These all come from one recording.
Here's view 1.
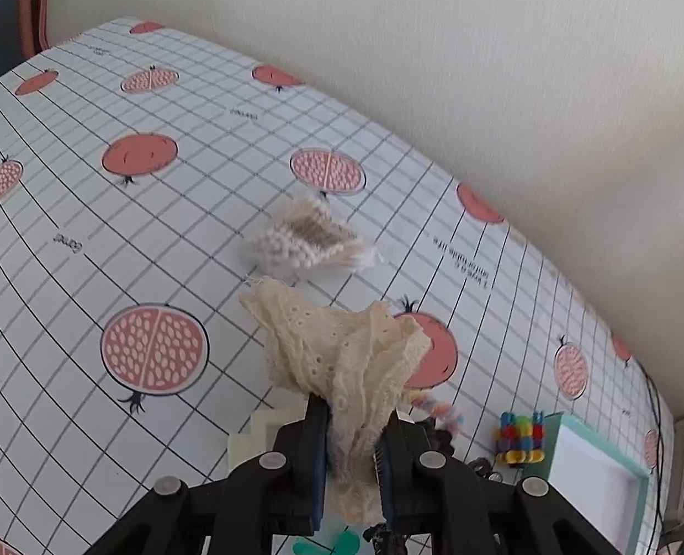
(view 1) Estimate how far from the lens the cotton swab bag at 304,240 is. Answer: Maybe 213 millimetres.
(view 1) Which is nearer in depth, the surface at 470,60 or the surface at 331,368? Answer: Should be the surface at 331,368.
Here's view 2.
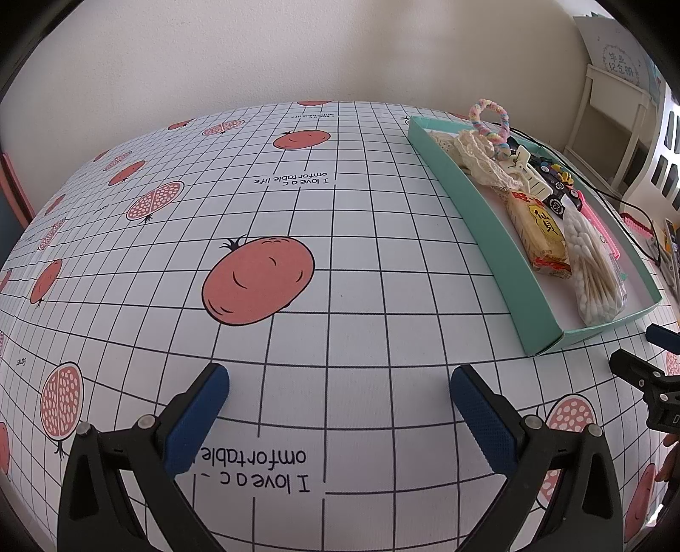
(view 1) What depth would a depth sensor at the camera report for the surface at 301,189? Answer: Around 282 millimetres.
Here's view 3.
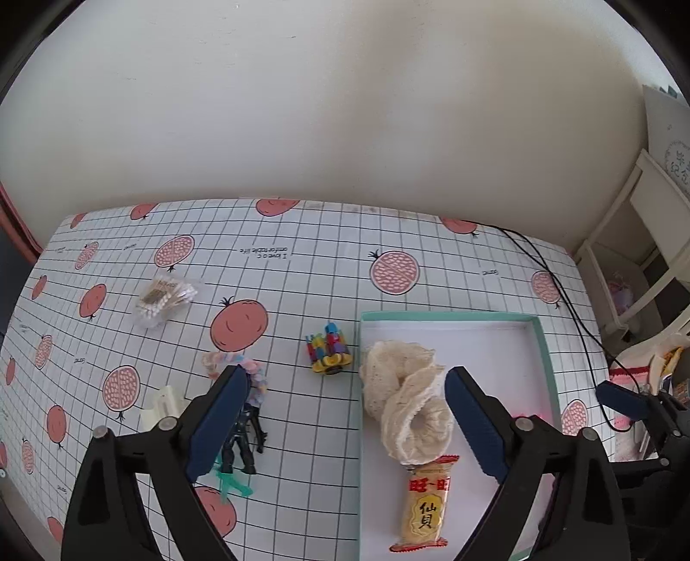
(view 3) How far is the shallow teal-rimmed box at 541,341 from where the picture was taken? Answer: Its depth is about 255 millimetres.
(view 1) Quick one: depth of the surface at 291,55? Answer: The surface at 291,55 sits about 412 millimetres away.
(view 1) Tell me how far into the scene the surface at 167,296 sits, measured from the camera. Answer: It's 201 millimetres away.
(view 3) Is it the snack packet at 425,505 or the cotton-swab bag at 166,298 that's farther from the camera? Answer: I'd go with the cotton-swab bag.
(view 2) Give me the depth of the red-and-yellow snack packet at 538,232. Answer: Looks like 139 millimetres.
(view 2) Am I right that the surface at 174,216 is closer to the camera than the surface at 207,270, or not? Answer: no
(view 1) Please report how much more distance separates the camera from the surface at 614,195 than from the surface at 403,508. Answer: About 249 millimetres.
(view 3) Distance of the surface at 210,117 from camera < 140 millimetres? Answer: no
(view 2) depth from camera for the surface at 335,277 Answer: Roughly 148 millimetres from the viewpoint.
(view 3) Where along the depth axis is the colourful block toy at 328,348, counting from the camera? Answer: Estimated at 240 millimetres.
